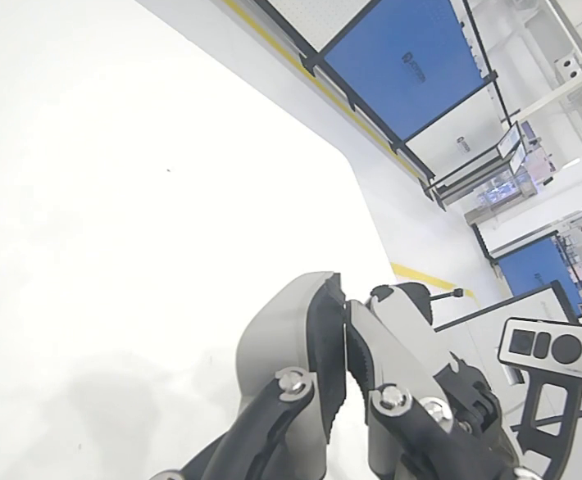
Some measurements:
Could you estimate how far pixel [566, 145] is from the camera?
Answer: 3.79 metres
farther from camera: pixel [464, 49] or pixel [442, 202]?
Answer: pixel [442, 202]
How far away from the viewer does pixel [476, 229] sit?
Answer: 3.80 metres
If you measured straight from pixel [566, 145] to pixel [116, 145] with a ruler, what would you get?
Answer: 4.73 metres
